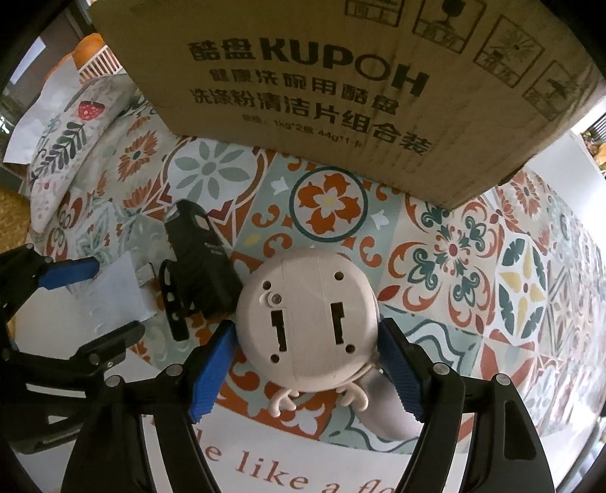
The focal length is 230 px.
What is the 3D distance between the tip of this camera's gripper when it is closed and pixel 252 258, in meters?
0.052

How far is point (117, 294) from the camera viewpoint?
122mm

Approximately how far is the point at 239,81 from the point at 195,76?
2.8 cm

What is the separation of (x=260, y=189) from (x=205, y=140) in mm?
70

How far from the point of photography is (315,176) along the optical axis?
0.148m

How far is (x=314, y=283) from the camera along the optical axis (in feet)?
0.323

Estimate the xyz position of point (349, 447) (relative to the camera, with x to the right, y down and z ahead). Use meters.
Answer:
(0.029, 0.124, 0.118)

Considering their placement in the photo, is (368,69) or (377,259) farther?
(377,259)

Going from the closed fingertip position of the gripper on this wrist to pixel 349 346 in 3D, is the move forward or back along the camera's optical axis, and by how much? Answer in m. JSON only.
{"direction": "back", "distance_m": 0.038}

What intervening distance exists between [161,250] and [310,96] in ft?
0.445

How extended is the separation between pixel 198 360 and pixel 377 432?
10.6 centimetres

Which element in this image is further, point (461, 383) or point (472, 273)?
point (472, 273)

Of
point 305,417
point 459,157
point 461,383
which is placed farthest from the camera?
point 305,417

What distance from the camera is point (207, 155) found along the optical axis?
0.154m

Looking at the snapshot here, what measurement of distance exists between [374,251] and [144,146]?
0.720 ft

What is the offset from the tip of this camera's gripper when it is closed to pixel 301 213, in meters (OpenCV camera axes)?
(-0.004, -0.066, 0.015)

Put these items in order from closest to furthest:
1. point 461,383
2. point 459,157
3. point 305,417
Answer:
point 461,383 → point 459,157 → point 305,417

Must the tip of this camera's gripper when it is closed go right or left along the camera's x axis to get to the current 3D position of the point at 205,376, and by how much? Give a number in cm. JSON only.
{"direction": "left", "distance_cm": 3.8}

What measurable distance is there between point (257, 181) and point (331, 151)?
53 millimetres

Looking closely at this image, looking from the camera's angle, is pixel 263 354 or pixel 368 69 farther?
pixel 263 354

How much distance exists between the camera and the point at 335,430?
120mm

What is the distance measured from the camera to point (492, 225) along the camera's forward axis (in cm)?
14.1

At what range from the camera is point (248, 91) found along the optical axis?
0.092 metres

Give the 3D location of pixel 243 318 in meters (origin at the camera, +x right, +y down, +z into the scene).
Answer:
(-0.027, 0.025, 0.097)

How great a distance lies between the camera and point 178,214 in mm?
117

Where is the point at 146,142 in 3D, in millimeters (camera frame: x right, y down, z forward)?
(-151, -112, 161)

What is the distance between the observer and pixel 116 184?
15.4 centimetres
